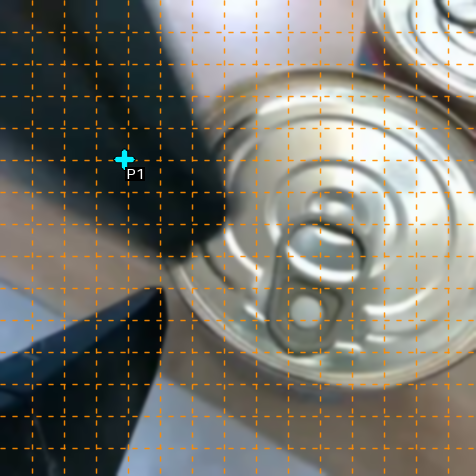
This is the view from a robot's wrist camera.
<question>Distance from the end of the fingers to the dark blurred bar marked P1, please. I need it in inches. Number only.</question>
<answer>3</answer>
